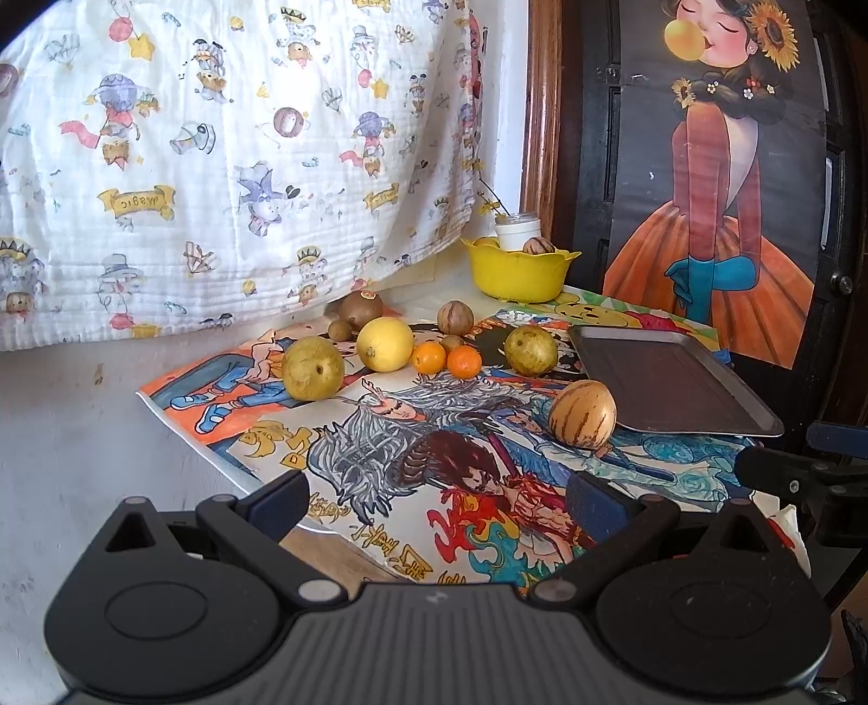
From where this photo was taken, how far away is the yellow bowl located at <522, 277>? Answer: It's roughly 64.8 centimeters from the lens.
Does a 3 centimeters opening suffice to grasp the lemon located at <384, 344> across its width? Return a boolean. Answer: False
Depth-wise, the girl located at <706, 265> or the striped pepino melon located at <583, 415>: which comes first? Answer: The closer one is the striped pepino melon.
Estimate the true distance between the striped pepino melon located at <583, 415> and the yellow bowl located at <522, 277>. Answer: They're about 42.2 centimeters apart.
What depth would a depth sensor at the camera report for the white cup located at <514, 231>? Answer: It's about 64.3 centimeters away.
